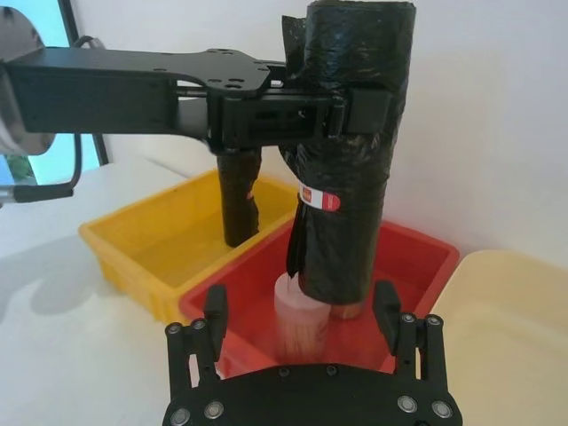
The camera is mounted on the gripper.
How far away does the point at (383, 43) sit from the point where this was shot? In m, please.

0.148

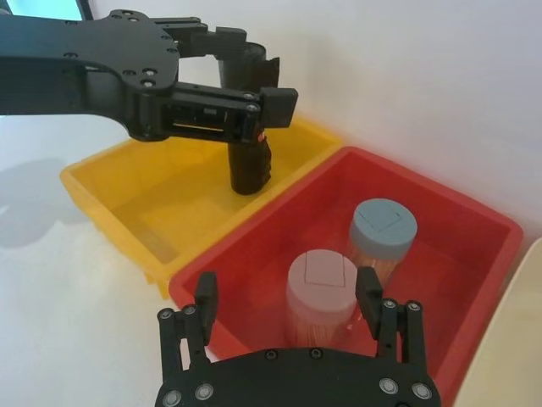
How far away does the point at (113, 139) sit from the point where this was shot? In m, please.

0.461

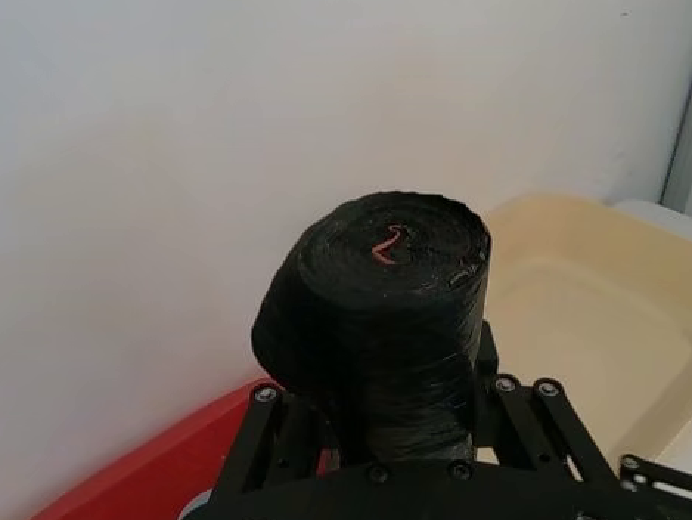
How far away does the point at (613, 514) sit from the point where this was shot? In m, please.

0.107

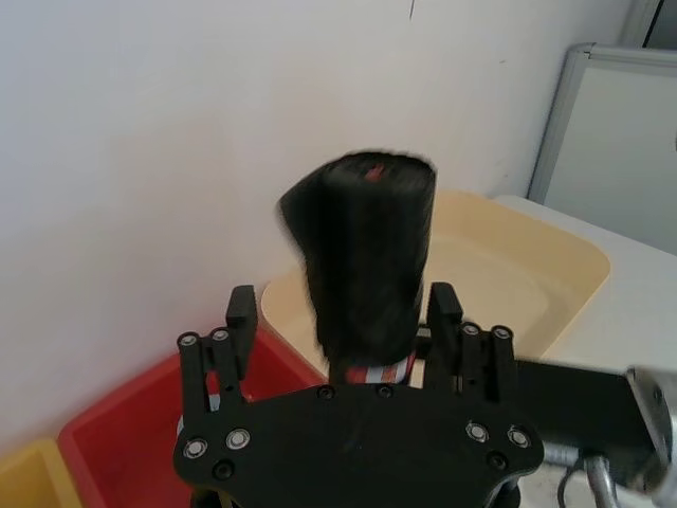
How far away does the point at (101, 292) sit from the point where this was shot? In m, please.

0.321

